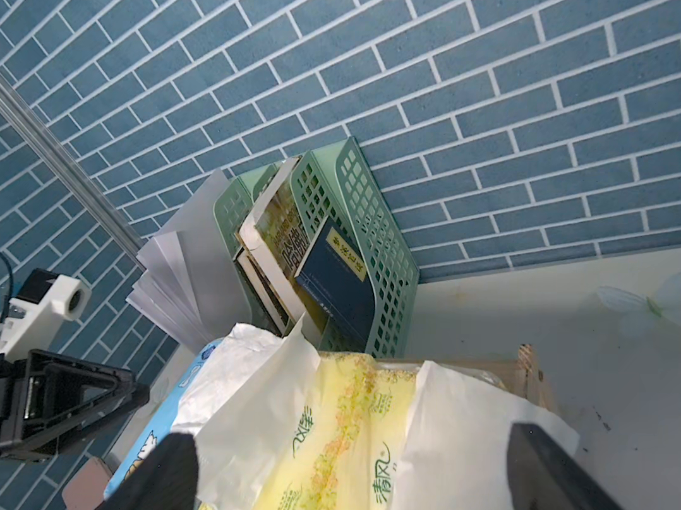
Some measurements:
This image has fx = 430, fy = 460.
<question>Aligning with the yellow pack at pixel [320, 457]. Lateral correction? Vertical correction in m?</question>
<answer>Left 0.014 m, down 0.162 m</answer>
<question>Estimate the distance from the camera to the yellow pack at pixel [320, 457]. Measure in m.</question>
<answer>0.264 m</answer>
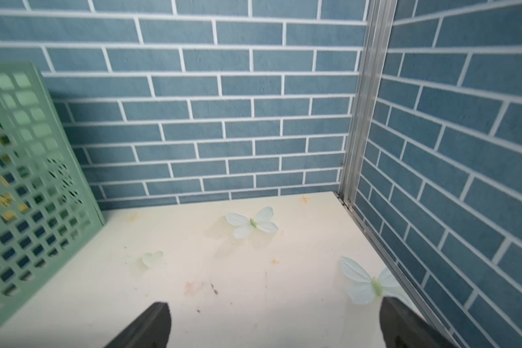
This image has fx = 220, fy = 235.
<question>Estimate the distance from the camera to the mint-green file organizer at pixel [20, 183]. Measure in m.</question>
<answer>0.316 m</answer>
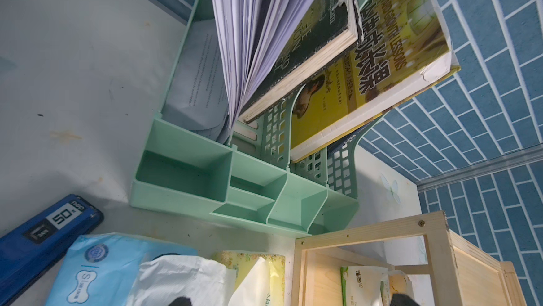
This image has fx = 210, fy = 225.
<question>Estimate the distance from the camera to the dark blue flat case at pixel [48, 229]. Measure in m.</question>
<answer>0.173 m</answer>
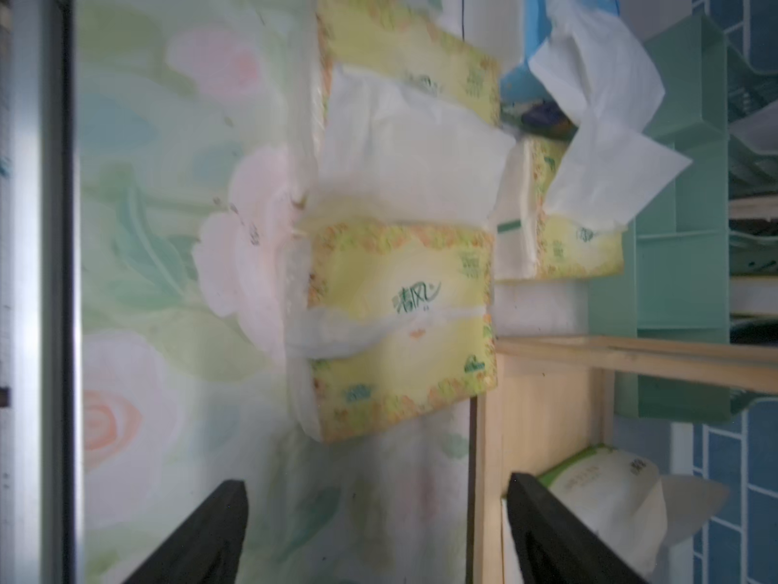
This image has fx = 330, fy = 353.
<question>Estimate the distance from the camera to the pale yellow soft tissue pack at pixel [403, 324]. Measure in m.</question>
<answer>0.174 m</answer>
